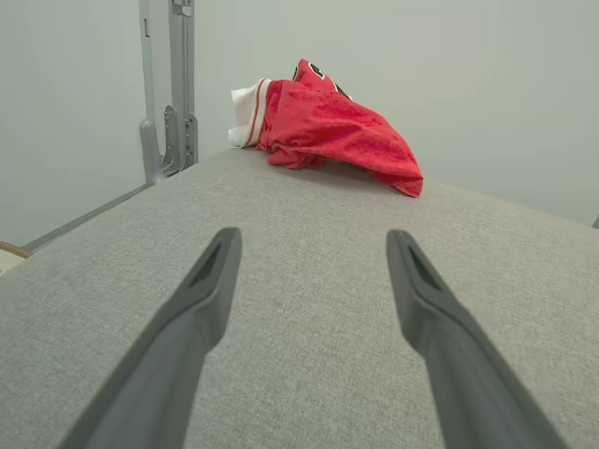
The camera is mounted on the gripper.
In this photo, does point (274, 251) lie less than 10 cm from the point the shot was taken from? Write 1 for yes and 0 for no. 0
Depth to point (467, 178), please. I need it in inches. Maybe 30.3 in.
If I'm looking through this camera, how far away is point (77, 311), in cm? Depth: 24.5 cm.
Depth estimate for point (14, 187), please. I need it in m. 0.610 m, roughly.
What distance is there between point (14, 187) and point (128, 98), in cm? approx 29.4 cm
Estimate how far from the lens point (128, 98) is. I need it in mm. 776 mm, roughly.
